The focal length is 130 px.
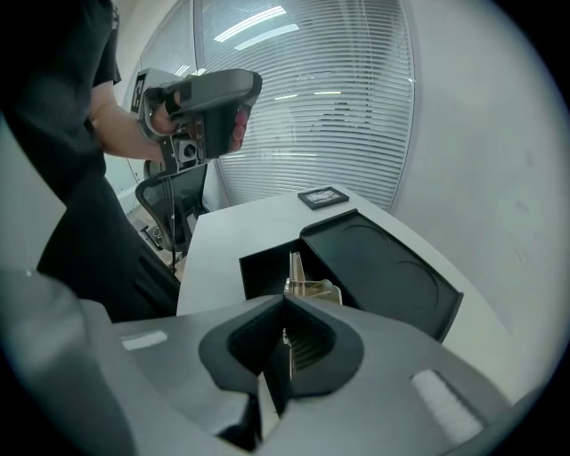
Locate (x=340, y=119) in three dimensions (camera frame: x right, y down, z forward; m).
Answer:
(0.226, -0.444, 0.448)

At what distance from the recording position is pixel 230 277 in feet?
0.842

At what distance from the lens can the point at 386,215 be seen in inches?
14.67

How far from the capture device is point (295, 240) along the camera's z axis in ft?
0.781

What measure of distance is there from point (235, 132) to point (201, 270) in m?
0.285

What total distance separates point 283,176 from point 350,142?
387mm

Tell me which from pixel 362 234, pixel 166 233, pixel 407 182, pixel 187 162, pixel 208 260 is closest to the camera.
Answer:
pixel 187 162

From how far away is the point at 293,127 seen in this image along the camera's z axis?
55.0 centimetres

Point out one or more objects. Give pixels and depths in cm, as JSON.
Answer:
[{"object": "black open container", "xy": [266, 264], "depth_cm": 25.0}]

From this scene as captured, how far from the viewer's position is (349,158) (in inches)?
20.86

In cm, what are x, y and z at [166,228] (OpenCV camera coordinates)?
(-84.7, 1.0, 77.6)

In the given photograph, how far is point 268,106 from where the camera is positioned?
1.716 feet

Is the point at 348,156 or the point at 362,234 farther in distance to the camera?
the point at 348,156

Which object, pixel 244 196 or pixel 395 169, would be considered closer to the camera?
pixel 395 169

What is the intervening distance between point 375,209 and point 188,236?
44.38 inches

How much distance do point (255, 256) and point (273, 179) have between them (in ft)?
2.095

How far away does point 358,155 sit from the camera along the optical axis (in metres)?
0.505

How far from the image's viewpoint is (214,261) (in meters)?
0.292
